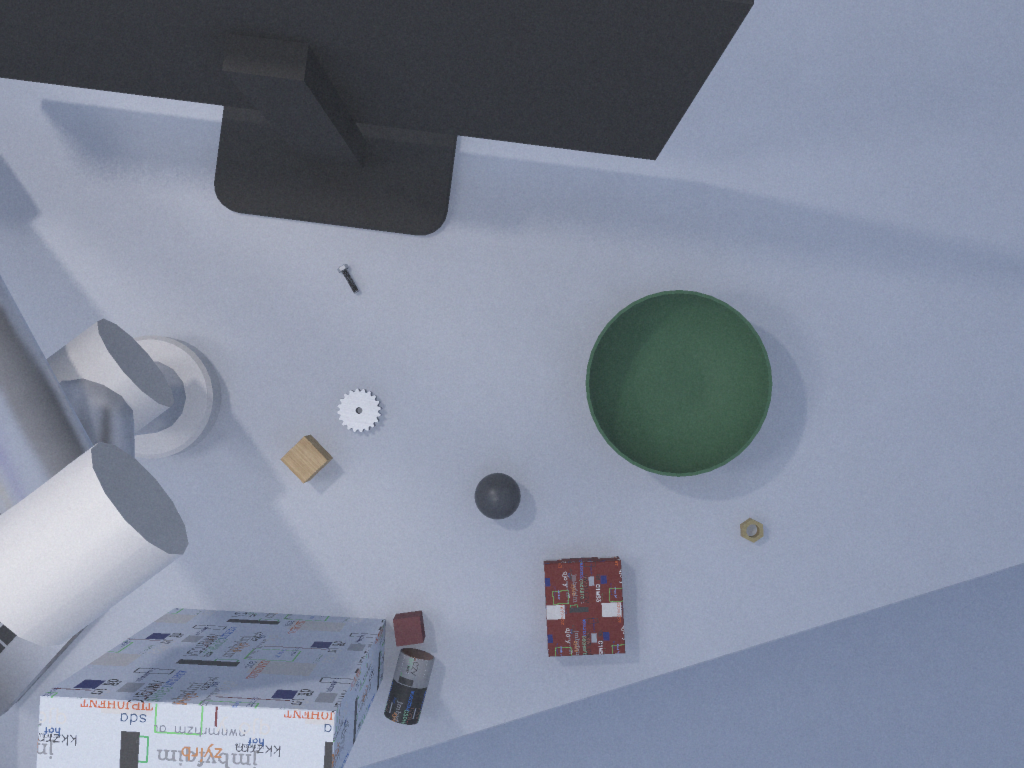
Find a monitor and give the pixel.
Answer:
[382, 78]

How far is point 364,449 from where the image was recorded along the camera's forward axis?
3.124 ft

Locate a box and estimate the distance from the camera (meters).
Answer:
(584, 606), 0.925 meters

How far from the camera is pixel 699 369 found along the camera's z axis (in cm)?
94.9

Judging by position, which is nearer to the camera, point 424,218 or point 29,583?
point 29,583

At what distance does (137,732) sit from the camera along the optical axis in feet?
2.227

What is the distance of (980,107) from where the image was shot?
3.129 feet

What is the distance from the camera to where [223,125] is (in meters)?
0.944

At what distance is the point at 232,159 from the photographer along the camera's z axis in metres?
0.943

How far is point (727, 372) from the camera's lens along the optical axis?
94.0 cm

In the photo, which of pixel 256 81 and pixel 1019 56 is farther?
pixel 1019 56

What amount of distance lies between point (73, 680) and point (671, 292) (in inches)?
22.29

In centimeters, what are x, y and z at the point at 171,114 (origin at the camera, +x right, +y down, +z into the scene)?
(-32.1, -25.4, 95.4)

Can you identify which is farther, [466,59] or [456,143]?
[456,143]

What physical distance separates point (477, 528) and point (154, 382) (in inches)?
12.80

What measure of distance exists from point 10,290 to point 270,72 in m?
0.436

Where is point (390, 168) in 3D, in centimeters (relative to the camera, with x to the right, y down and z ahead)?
(-11.3, -20.1, 94.3)

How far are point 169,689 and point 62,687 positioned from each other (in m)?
0.072

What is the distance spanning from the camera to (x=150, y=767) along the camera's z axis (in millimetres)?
679
